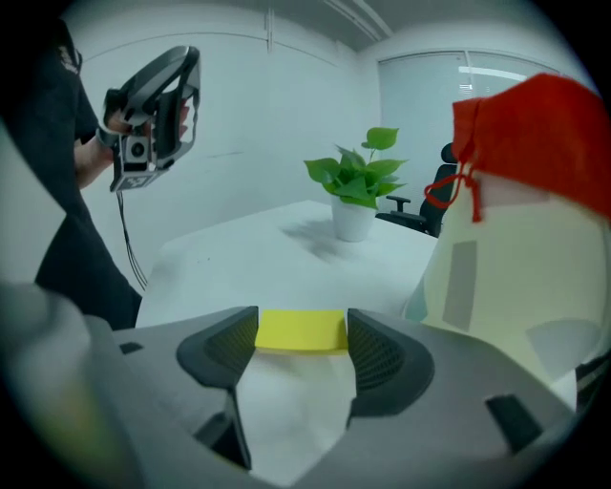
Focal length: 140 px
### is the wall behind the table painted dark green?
No, it's whitish.

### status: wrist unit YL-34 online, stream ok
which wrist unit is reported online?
Wrist unit YL-34 is online.

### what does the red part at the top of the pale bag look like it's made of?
Fabric.

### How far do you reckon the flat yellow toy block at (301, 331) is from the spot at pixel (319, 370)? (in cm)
6.3 cm

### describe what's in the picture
A gripper holds a yellow block over a white table with a potted plant, with a pale bag with a red top on the right and a person holding a gripper-like device on the left.

